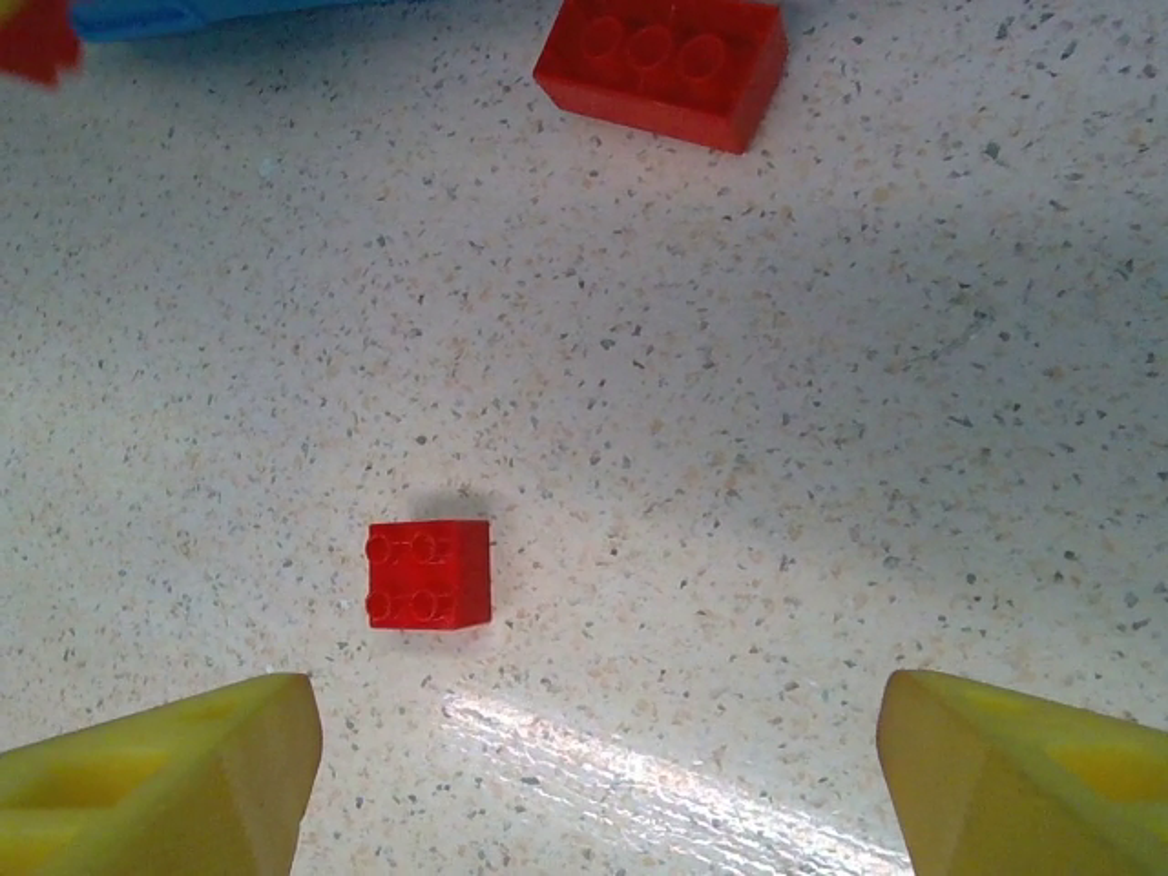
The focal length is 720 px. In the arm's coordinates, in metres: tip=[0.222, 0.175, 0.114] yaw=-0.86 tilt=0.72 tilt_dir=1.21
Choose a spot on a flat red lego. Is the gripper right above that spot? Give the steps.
Flat red lego: pixel (663, 68)
Where the gripper would land: (752, 632)
Offset right in the image ≈ -0.011 m
Offset up in the image ≈ 0.150 m
Image right, in the arm's axes = (cos(yaw), sin(yaw)) = (cos(-0.86), sin(-0.86)) = (0.652, -0.758)
Image up, in the arm's axes = (-sin(yaw), cos(yaw)) = (0.758, 0.652)
Move = offset right * image right + offset up * image up = -0.011 * (0.652, -0.758) + 0.150 * (0.758, 0.652) = (0.107, 0.106) m
Target = tip + move = (0.222, 0.175) + (0.107, 0.106) = (0.329, 0.281) m
Distance to move = sqrt(0.107^2 + 0.106^2) = 0.151 m
Lined up (within 0.02 m)? 0.151 >= 0.02, so no
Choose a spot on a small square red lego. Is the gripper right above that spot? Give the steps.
Small square red lego: pixel (431, 573)
Where the gripper would land: (752, 632)
Offset right in the image ≈ -0.088 m
Offset up in the image ≈ 0.016 m
Image right, in the arm's axes = (cos(yaw), sin(yaw)) = (cos(-0.86), sin(-0.86)) = (0.652, -0.758)
Image up, in the arm's axes = (-sin(yaw), cos(yaw)) = (0.758, 0.652)
Move = offset right * image right + offset up * image up = -0.088 * (0.652, -0.758) + 0.016 * (0.758, 0.652) = (-0.045, 0.077) m
Target = tip + move = (0.222, 0.175) + (-0.045, 0.077) = (0.177, 0.252) m
Distance to move = sqrt((-0.045)^2 + 0.077^2) = 0.089 m
Lined up (within 0.02 m)? 0.089 >= 0.02, so no
